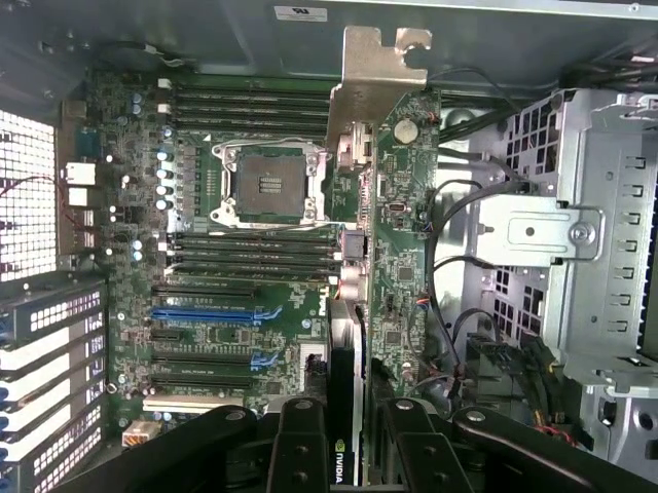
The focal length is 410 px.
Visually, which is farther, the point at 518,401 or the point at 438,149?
the point at 438,149

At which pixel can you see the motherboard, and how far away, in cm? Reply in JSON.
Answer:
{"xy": [257, 258], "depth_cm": 35.4}

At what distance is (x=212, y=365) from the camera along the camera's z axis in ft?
1.192

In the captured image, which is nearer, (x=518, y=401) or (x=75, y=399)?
(x=518, y=401)

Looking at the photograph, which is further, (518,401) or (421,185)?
(421,185)

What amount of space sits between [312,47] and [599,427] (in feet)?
1.084

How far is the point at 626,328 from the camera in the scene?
0.283m

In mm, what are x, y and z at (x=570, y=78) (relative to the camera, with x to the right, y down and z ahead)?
(178, -127, 295)

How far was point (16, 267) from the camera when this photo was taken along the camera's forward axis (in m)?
0.276

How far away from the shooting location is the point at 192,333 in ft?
1.186

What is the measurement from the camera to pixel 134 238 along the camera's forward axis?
1.160 feet

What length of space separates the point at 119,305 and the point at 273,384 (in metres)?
0.155

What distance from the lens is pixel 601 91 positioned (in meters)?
0.269

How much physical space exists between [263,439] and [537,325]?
0.259m

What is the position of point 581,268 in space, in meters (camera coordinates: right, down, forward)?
(0.176, 0.012, 0.279)

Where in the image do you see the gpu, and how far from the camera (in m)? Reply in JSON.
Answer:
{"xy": [350, 339], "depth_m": 0.137}

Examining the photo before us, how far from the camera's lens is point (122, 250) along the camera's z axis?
354mm

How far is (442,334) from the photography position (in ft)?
1.132

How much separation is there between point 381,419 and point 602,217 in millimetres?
253
